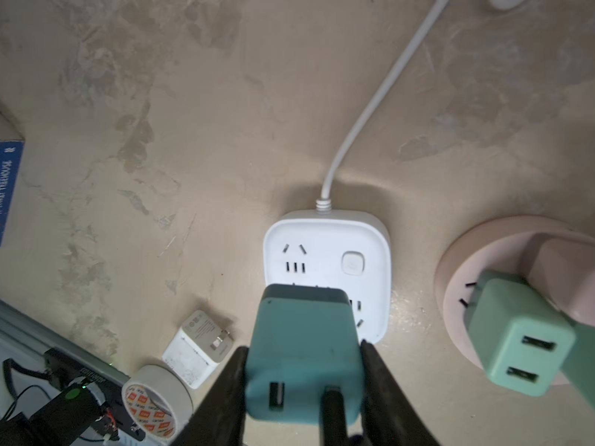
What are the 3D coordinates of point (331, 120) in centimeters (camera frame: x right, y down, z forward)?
(2.5, -7.1, 18.5)

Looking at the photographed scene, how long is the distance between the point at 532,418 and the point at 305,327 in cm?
23.7

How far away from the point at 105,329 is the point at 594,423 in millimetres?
515

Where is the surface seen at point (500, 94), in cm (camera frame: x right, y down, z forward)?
(12.4, -7.4, 15.0)

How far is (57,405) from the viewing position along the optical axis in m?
0.348

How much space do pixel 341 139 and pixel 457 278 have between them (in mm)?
119

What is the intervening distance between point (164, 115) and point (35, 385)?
486 mm

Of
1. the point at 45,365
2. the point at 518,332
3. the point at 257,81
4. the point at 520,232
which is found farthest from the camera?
the point at 45,365

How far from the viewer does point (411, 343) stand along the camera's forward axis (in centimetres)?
21.3

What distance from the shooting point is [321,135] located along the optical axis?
0.190 metres

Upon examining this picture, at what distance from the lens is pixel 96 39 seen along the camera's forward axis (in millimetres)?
232

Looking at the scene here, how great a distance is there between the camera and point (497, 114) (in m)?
0.153

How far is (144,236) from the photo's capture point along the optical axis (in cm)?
28.0

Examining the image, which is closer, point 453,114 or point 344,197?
point 453,114

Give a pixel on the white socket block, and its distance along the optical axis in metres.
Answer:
(372, 239), 0.170 metres

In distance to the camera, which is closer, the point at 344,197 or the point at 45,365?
the point at 344,197

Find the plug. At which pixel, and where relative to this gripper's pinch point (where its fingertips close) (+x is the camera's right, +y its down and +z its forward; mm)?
[304, 336], offset (1, -11, -3)

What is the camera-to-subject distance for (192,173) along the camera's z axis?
9.35 inches

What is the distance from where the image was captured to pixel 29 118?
0.288 metres
